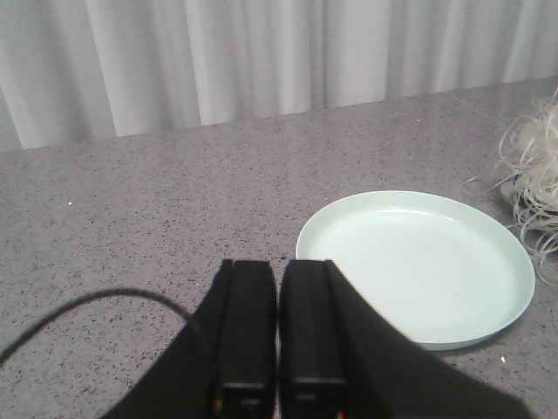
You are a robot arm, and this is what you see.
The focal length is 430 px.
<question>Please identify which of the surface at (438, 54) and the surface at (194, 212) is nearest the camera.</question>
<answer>the surface at (194, 212)</answer>
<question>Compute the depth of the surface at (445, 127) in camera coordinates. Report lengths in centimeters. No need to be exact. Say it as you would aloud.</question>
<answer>sixty-one centimetres</answer>
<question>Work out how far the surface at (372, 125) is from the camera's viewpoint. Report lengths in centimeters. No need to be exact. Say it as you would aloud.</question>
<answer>sixty-three centimetres</answer>
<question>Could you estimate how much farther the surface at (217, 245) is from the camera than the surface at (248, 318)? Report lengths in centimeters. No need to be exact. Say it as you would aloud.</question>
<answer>thirty-one centimetres</answer>
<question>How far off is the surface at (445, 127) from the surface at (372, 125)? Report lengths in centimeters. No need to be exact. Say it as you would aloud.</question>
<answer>ten centimetres</answer>
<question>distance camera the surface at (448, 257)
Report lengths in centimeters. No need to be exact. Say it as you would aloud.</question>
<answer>thirty-seven centimetres</answer>
